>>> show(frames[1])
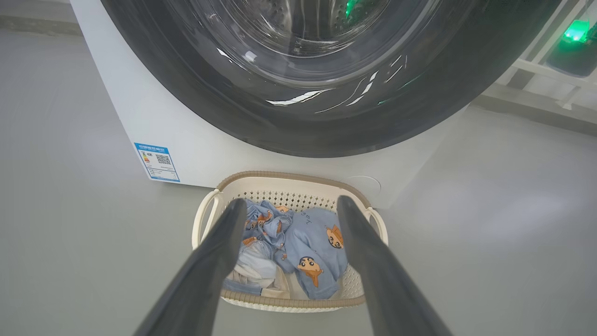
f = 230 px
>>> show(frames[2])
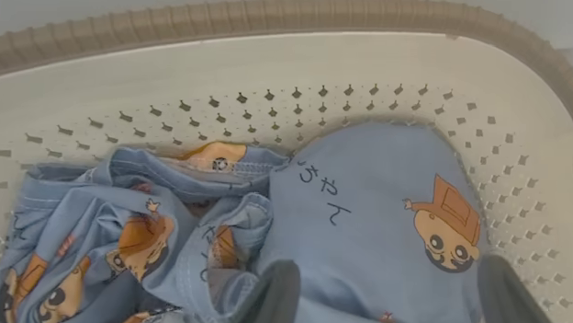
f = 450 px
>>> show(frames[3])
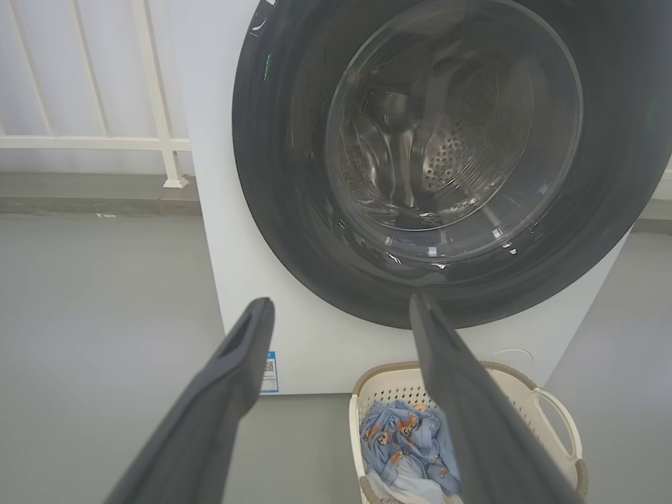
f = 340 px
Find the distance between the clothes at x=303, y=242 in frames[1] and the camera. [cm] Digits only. 40.1
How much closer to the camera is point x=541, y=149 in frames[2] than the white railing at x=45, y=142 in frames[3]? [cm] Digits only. 86.8
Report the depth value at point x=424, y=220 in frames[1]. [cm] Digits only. 57.6
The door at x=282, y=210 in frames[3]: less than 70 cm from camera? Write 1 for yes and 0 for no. 1
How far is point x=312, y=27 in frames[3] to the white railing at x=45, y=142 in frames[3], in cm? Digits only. 114.9
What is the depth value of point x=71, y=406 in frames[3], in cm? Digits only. 58.3
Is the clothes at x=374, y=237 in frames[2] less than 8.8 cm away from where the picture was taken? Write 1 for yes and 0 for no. 0
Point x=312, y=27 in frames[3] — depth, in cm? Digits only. 29.6
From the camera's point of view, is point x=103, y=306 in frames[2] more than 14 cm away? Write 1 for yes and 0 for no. 1
